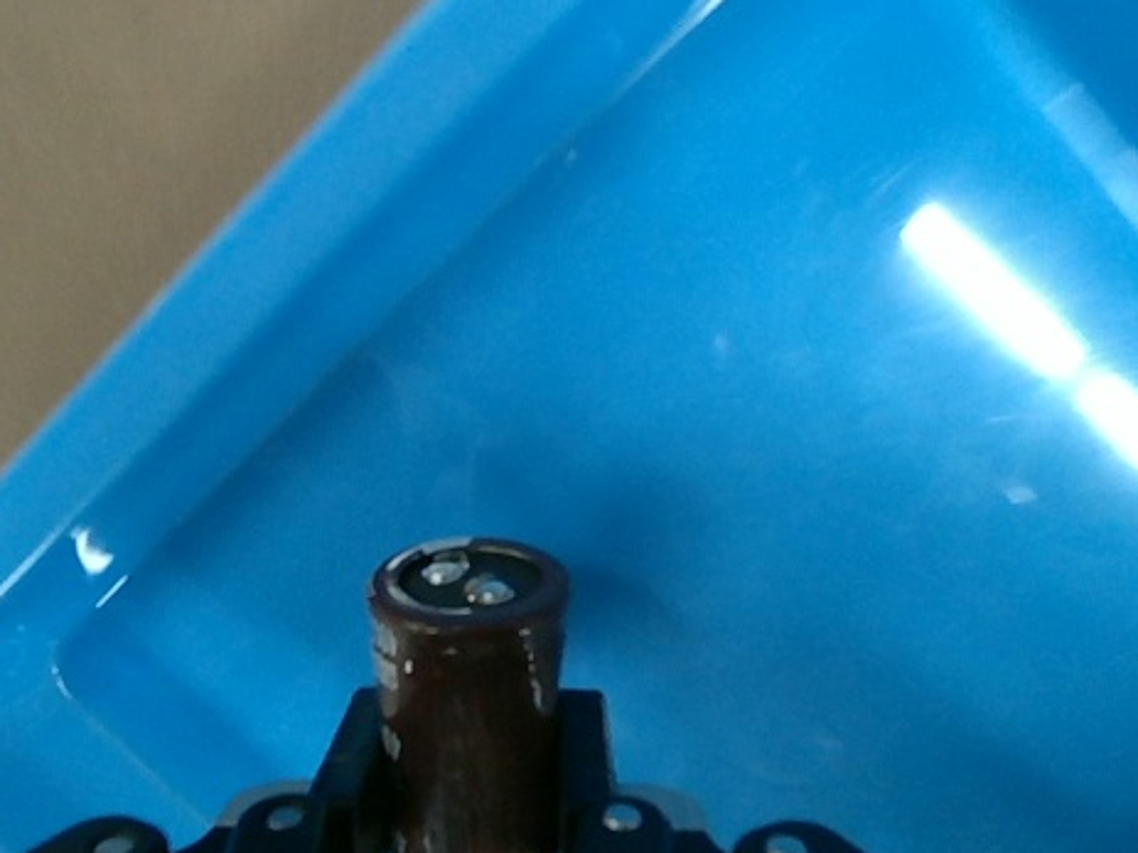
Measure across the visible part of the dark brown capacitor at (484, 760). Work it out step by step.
Actual size ~ 2.4 cm
Endpoints: (392, 760), (556, 760)
Apparent size = 556 - 392 = 164 px
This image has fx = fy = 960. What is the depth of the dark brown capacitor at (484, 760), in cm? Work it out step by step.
Depth = focal length * actual size / apparent size = 960 * 2.4 / 164 = 14.0 cm
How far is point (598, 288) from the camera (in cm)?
15.9
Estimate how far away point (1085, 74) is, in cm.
14.1
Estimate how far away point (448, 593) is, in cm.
14.0
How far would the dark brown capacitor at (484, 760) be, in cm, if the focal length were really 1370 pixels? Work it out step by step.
Depth = focal length * actual size / apparent size = 1370 * 2.4 / 164 = 20.0 cm
